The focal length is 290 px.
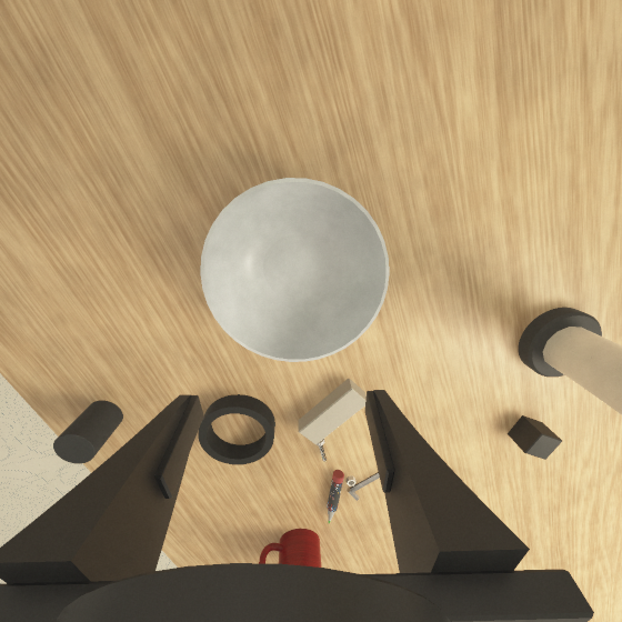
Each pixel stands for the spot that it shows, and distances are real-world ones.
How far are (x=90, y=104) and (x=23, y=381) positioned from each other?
327mm

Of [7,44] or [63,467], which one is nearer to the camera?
[7,44]

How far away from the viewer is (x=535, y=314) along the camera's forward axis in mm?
353

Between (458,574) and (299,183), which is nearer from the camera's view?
(458,574)

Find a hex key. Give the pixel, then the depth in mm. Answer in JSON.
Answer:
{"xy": [361, 484], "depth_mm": 438}

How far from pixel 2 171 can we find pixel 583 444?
31.60 inches

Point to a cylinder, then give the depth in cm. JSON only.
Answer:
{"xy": [88, 432], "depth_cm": 32.3}

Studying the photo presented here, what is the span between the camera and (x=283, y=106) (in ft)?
0.860

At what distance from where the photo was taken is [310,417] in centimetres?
37.5

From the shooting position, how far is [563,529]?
1.684 ft

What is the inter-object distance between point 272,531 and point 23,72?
2.104ft

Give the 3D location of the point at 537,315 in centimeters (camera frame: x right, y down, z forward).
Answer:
(28.0, 0.6, 35.4)

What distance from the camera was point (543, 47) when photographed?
0.256 m

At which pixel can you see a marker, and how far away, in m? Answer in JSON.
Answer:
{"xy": [334, 493], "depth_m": 0.427}

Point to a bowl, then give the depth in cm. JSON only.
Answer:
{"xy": [294, 269], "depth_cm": 31.4}

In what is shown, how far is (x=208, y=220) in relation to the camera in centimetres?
29.5

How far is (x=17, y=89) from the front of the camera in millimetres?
248

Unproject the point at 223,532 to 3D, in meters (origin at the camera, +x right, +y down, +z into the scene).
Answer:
(-0.143, 0.364, 0.471)

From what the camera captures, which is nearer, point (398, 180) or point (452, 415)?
point (398, 180)

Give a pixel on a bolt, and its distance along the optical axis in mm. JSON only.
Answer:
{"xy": [322, 450], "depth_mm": 404}

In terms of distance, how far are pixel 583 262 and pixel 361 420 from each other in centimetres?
32.9

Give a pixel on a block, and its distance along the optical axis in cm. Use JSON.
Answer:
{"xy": [332, 411], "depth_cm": 36.1}

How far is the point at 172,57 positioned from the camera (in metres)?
0.245
